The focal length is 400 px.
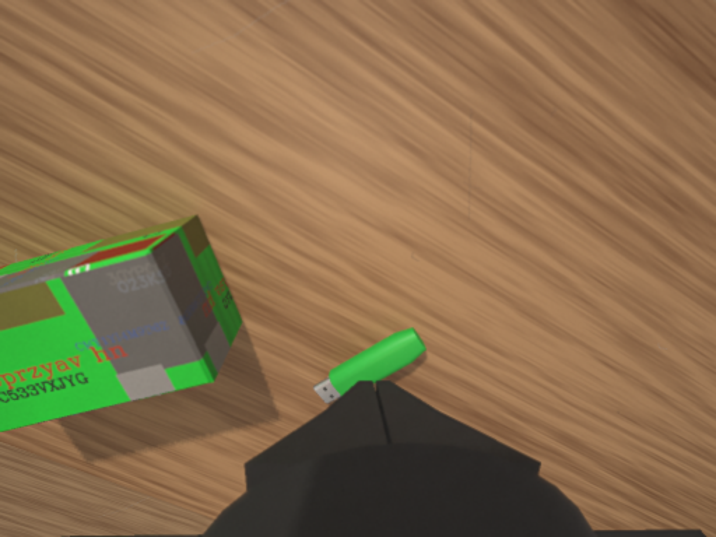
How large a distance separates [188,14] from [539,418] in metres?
0.162

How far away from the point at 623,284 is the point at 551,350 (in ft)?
0.097

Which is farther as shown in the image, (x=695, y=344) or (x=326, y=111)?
(x=695, y=344)

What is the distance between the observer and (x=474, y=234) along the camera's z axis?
0.379 feet

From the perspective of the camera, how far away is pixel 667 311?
127 millimetres

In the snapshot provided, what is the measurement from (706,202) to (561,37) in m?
0.065

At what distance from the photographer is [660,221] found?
4.56 inches

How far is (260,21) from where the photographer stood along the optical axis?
0.308ft

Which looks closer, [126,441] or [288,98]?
[288,98]

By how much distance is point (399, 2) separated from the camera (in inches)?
3.68

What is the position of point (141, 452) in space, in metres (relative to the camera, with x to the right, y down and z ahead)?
(-0.078, 0.066, 0.143)

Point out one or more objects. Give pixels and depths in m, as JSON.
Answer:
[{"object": "plug", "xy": [372, 364], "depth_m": 0.123}, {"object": "box", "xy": [112, 323], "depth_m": 0.089}]

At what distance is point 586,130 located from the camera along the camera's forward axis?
0.106m

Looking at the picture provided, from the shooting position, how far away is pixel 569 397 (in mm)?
139

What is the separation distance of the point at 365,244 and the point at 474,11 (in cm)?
6.3

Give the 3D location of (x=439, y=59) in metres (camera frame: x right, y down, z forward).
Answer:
(0.020, -0.052, 0.098)

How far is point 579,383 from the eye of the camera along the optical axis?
137 mm

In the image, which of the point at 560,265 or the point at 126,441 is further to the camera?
the point at 126,441
